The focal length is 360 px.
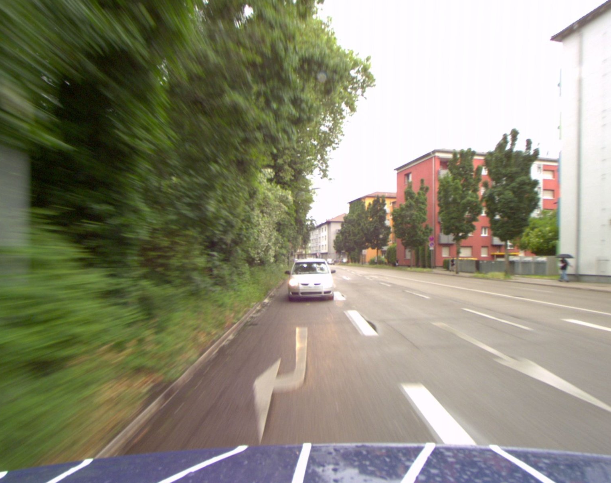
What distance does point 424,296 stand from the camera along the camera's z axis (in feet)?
47.5

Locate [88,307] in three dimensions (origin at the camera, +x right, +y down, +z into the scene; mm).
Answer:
(-1879, 578, 3148)

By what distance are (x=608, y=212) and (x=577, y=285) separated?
4.53 metres

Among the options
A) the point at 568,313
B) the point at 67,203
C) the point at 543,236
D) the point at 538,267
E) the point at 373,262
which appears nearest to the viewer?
the point at 67,203

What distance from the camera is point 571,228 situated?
22243 mm

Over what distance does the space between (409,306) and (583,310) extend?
497cm

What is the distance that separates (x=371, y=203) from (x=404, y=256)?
18.3m

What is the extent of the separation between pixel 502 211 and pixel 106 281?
26.0 meters

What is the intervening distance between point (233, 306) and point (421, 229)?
38110mm

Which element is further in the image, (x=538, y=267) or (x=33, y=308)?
(x=538, y=267)

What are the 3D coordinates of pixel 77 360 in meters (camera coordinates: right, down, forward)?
(-1.78, 0.93, 2.82)

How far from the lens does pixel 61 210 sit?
4.49m

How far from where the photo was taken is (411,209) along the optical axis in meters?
44.0

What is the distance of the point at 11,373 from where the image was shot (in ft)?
6.77

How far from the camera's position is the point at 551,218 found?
1574 inches

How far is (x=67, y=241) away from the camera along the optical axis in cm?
461

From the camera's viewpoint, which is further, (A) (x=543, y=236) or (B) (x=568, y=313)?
(A) (x=543, y=236)

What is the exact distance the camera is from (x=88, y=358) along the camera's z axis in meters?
2.96

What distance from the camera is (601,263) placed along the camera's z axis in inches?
803

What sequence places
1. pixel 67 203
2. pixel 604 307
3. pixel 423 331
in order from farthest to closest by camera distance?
pixel 604 307 > pixel 423 331 > pixel 67 203

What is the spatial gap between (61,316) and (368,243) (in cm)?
6796

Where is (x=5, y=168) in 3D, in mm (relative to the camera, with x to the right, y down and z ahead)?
(-1941, -466, 2410)

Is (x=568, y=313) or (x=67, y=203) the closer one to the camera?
(x=67, y=203)
